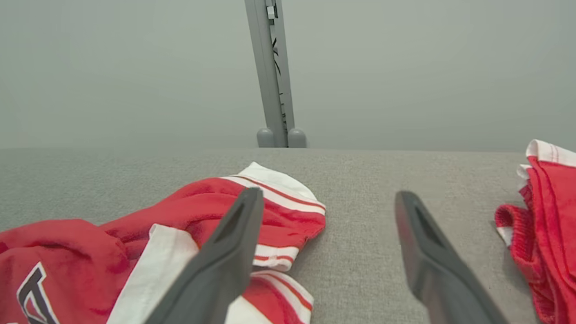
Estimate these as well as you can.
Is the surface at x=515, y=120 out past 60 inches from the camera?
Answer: no
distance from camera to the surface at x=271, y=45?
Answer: 26.1 inches
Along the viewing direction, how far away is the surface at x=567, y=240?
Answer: 7.5 inches
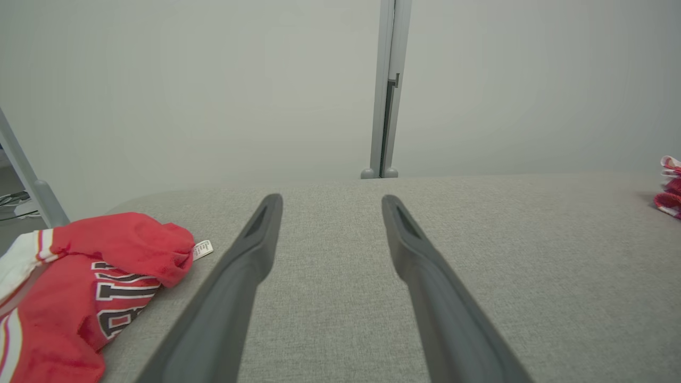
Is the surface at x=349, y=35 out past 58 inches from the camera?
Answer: no
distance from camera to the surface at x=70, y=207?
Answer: 30.6 inches
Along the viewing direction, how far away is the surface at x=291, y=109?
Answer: 26.4 inches
